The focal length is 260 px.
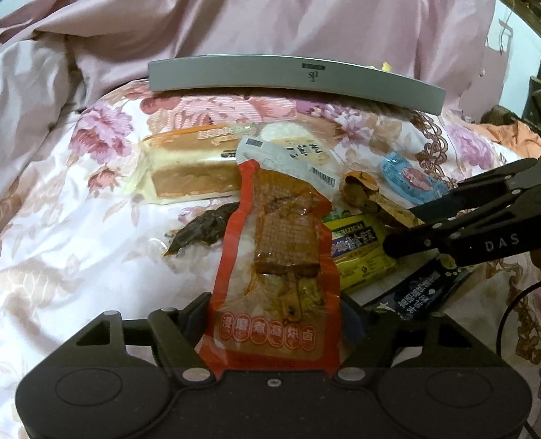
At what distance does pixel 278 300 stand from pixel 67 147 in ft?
1.149

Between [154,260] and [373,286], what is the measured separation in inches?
6.07

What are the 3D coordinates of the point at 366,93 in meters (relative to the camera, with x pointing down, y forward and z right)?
(-0.137, 0.248, 0.102)

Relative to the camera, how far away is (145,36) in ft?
1.121

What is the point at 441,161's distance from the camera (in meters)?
0.290

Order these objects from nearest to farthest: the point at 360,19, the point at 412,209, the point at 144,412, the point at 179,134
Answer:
the point at 144,412, the point at 412,209, the point at 179,134, the point at 360,19

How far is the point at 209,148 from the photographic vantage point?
206 millimetres

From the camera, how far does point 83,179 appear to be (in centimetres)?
23.4

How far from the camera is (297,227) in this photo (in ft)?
0.485

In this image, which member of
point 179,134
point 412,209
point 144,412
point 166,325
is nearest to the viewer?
point 144,412

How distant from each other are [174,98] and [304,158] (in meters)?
0.178

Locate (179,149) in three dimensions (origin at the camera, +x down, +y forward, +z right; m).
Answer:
(-0.058, 0.204, -0.075)

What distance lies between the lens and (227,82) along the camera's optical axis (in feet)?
0.824

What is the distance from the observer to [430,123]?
0.291 metres

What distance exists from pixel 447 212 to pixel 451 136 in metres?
0.186

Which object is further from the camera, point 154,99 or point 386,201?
point 154,99

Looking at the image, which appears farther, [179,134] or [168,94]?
[168,94]

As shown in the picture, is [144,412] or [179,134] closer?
[144,412]

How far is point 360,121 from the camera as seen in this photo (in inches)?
10.87

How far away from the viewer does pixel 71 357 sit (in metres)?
0.052

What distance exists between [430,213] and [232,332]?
0.168 m

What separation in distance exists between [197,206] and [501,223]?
0.720ft

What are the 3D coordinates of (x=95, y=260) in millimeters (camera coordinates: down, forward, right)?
(29, 166, -133)
